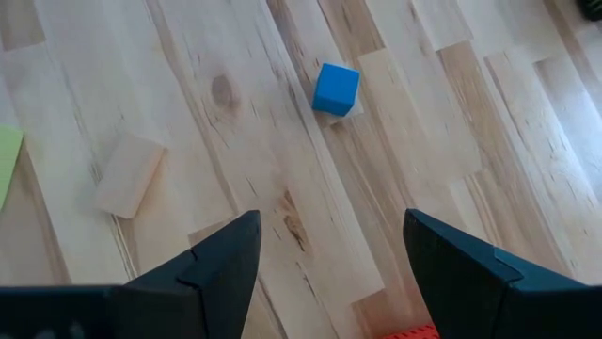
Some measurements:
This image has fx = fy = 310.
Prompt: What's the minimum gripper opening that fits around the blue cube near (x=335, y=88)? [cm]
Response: roughly 3.1 cm

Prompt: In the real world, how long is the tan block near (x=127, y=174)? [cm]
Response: Somewhere around 6.1 cm.

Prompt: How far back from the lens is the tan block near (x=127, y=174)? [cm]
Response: Approximately 23.0 cm.

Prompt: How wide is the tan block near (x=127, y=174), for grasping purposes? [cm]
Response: The tan block near (x=127, y=174): about 3.4 cm.

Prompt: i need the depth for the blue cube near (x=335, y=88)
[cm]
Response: Somewhere near 24.0 cm.

